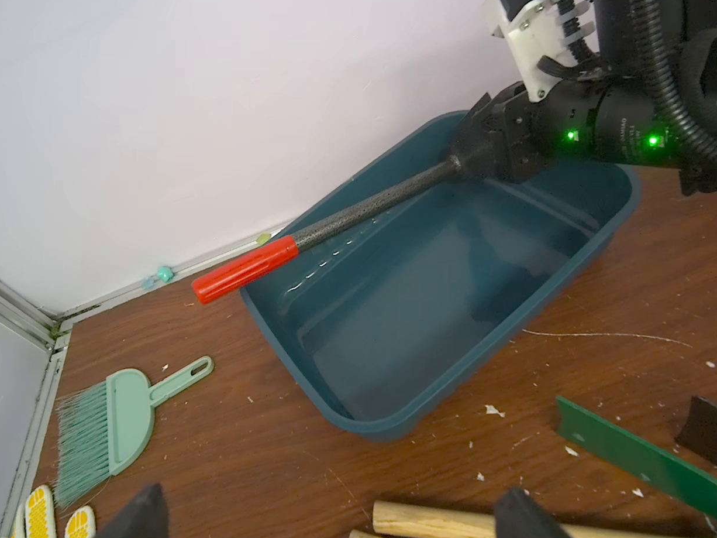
<question>Work out how far the gripper fingertips are from the box located at <378, 427>. (in metres)</question>
<answer>~0.198 m.</answer>
